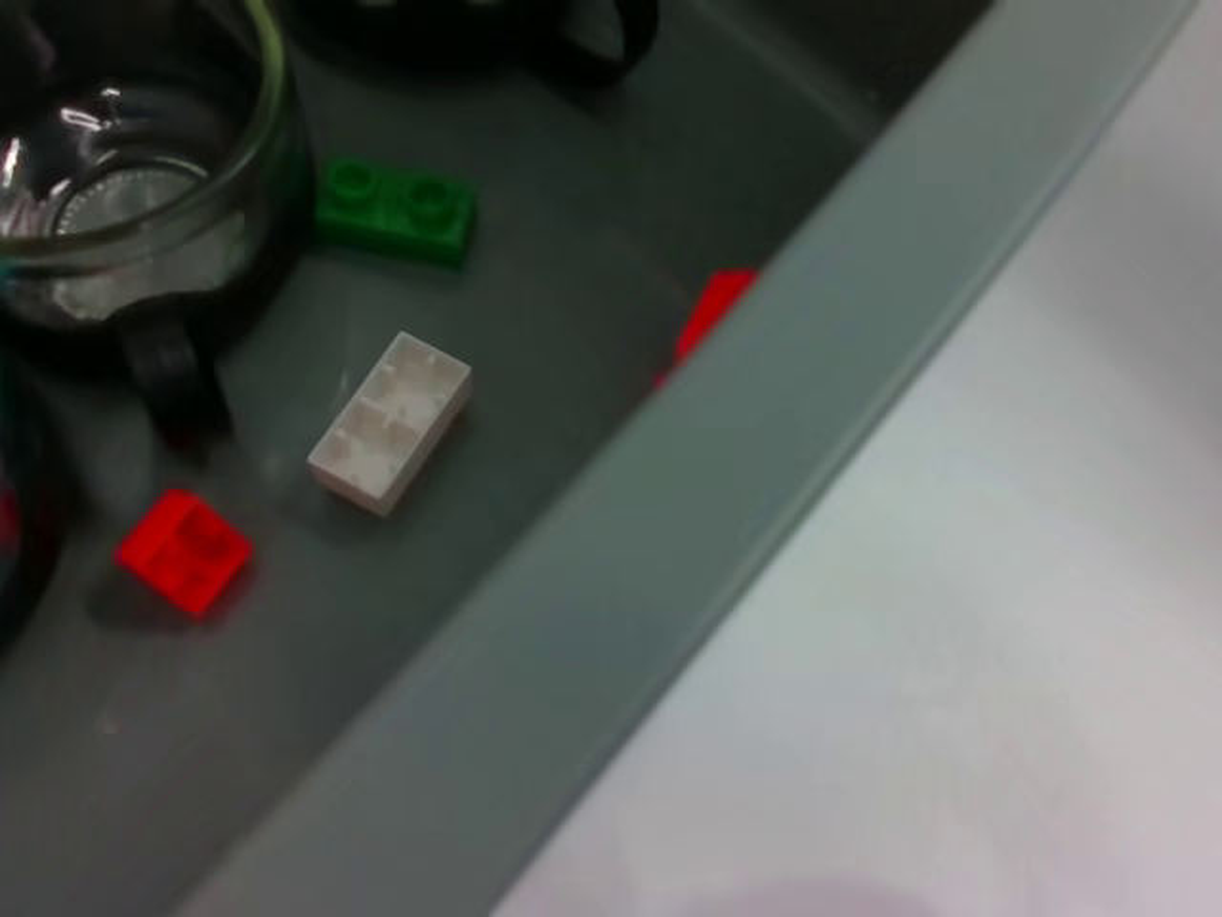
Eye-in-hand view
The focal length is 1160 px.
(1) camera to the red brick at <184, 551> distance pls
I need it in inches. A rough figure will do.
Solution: 8 in.
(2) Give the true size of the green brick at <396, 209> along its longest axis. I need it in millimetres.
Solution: 32 mm.
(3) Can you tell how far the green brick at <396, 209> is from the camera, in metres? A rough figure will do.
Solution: 0.24 m.
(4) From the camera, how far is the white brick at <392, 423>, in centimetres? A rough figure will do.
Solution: 22 cm.
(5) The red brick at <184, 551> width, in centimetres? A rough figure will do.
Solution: 2 cm.
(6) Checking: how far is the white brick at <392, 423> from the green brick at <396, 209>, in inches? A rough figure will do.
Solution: 2 in.
